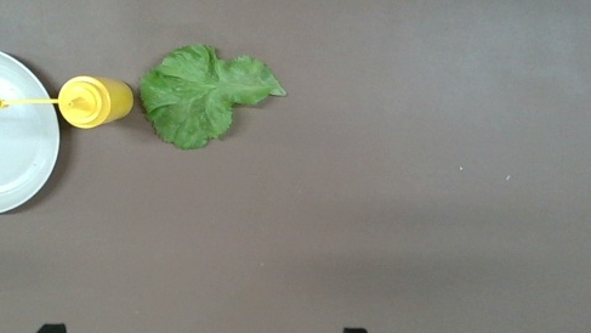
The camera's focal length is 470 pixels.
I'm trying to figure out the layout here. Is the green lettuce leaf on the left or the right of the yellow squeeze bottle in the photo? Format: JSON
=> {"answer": "right"}
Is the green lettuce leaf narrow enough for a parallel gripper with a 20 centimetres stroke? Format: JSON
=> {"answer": true}
